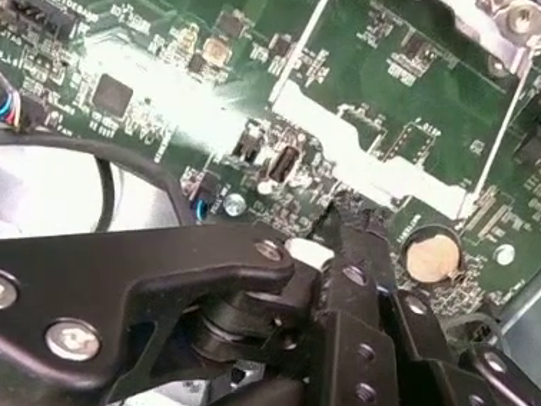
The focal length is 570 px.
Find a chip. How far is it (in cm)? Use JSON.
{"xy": [110, 97], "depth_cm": 18.4}
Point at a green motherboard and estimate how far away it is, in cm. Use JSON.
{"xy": [162, 47], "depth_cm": 17.5}
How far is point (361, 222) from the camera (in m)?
0.16
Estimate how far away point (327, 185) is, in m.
0.20
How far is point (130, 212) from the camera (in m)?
0.22
